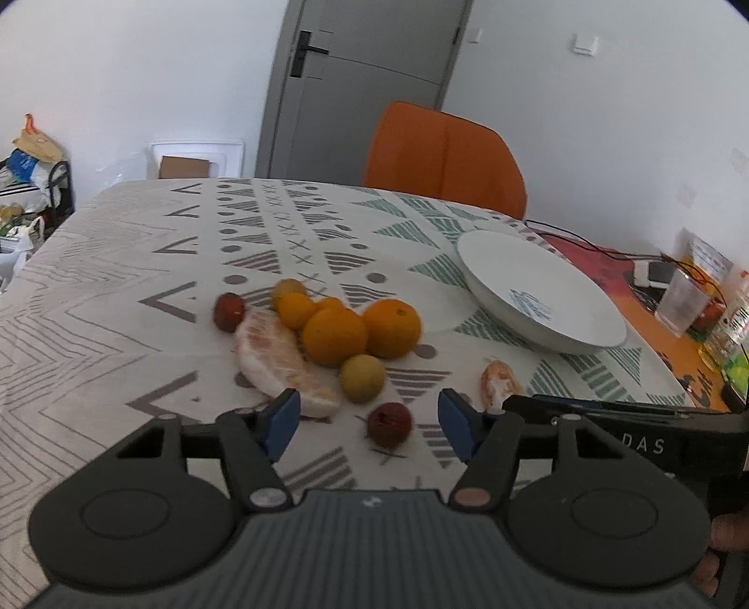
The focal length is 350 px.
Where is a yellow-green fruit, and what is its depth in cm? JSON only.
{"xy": [362, 377], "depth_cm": 19.3}
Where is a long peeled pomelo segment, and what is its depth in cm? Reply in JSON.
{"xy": [276, 356], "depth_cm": 19.3}
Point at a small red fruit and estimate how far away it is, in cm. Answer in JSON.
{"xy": [230, 312], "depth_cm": 20.9}
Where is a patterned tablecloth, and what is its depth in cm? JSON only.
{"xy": [141, 244], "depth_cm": 27.2}
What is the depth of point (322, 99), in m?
1.41
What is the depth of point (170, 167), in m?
1.32
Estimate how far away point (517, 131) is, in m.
1.15
